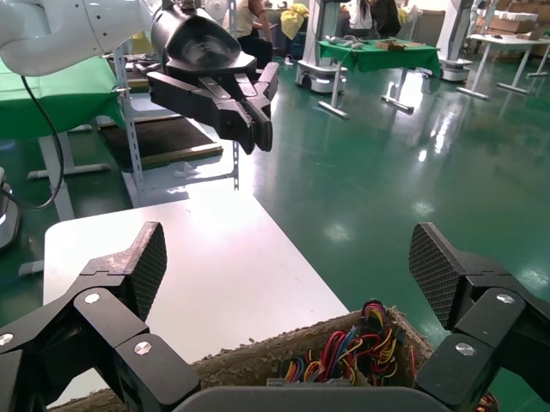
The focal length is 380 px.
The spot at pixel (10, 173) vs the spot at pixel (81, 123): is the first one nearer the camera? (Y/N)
N.

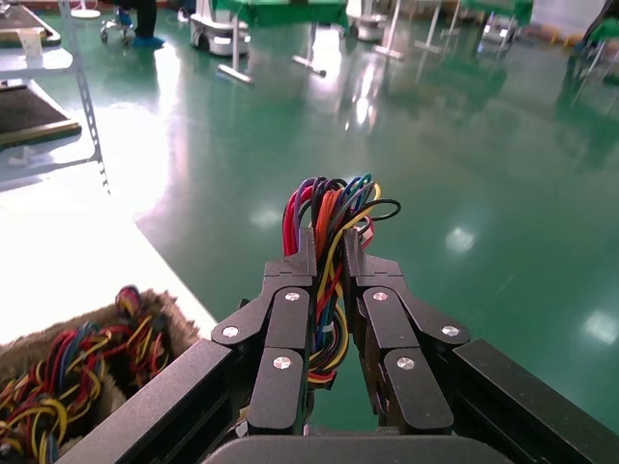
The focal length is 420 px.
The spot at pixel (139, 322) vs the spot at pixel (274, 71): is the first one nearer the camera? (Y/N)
Y.

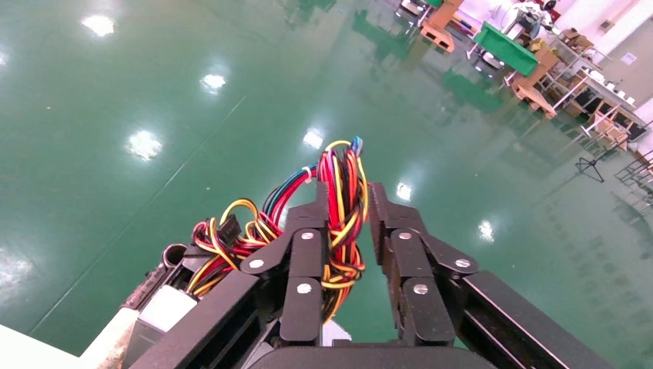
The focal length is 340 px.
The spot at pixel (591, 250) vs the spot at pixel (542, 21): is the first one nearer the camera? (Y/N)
Y.

